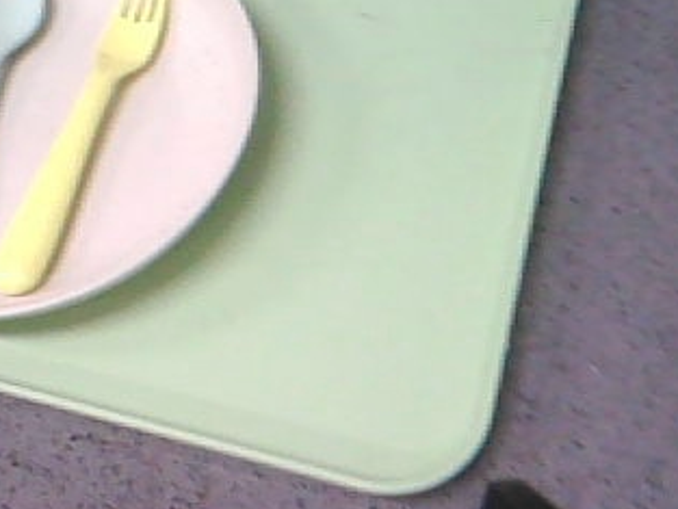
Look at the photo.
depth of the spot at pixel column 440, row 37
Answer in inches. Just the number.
17.7
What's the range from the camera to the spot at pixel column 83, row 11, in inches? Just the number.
18.7
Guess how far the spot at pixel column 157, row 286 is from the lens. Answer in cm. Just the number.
39.6
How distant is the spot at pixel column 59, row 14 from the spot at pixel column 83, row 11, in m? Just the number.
0.011
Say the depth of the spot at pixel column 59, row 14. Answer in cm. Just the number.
47.5
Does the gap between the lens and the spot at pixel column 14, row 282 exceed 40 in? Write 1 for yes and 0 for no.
0
